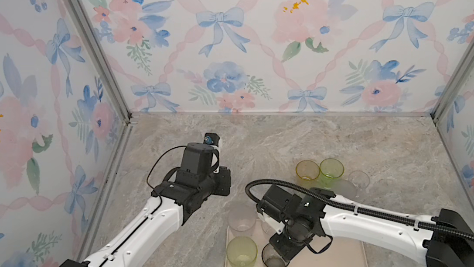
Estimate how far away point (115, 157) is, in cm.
117.7
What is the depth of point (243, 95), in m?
1.23
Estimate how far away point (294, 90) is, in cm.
121.3
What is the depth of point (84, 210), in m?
1.00
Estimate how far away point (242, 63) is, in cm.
112.0
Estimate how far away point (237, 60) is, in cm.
110.9
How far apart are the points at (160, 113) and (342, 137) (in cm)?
69.5
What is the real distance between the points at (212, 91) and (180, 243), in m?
0.56
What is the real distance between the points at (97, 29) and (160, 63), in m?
0.21
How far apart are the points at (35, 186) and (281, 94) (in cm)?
80.9
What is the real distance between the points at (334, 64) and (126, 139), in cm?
79.5
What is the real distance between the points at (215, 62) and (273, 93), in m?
0.24
